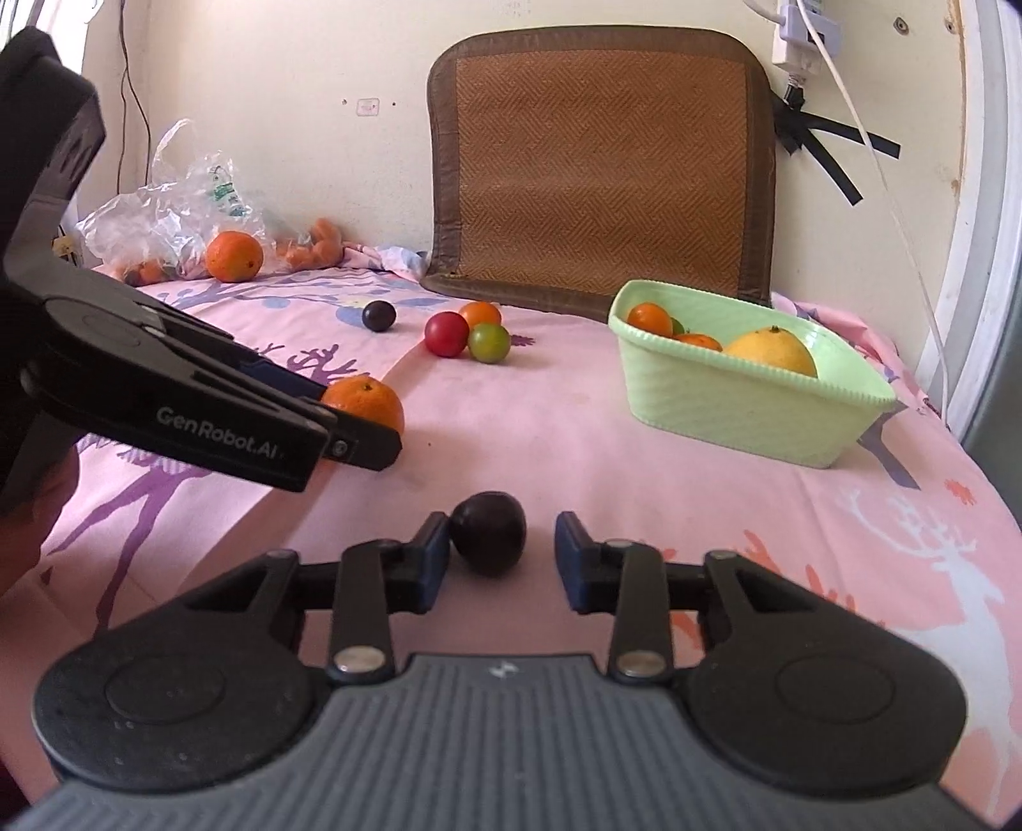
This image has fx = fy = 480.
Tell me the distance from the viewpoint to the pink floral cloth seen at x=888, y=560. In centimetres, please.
about 15.5 cm
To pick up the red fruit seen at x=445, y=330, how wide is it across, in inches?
about 1.1 in
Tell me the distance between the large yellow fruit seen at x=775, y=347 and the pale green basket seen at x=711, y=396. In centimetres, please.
about 5.0 cm
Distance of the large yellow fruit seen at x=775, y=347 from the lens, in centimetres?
about 22.2 cm
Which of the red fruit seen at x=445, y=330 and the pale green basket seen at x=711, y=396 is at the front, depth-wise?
the pale green basket
